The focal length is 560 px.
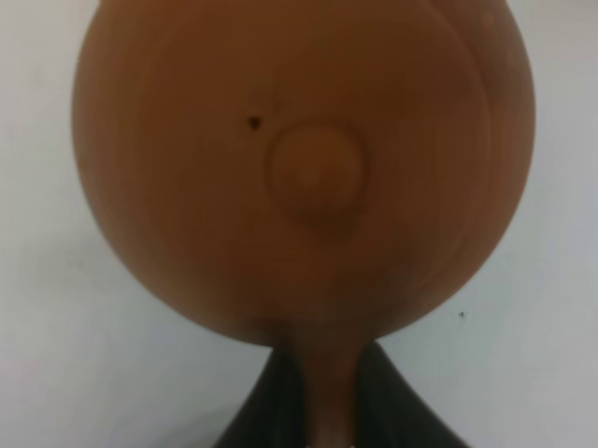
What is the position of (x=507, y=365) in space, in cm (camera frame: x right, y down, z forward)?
(12.7, 8.3, 34.2)

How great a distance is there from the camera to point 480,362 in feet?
1.09

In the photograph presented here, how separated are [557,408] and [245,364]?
231 mm

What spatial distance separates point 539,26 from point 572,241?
0.418ft

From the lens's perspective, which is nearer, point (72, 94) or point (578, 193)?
point (72, 94)

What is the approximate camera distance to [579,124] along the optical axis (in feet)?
1.03

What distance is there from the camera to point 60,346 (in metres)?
0.22

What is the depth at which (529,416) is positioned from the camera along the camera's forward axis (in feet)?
1.19

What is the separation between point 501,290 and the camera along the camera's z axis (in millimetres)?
322

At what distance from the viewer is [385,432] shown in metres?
0.08

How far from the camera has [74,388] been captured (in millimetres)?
226

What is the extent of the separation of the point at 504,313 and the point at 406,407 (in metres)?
0.26

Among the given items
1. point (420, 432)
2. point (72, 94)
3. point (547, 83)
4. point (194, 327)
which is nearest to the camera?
point (420, 432)

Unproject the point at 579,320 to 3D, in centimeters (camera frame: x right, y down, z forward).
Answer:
(17.8, 5.9, 35.8)

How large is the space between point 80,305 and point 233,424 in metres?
0.15

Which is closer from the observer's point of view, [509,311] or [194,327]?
[194,327]

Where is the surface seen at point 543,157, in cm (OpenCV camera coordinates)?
(13.4, -3.8, 30.9)

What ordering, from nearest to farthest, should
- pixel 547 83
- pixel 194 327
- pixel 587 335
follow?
1. pixel 194 327
2. pixel 547 83
3. pixel 587 335

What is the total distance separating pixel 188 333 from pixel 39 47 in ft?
0.41

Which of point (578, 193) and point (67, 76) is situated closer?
point (67, 76)

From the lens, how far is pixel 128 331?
0.756ft

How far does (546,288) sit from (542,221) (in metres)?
0.04

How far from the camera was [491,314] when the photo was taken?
0.32m
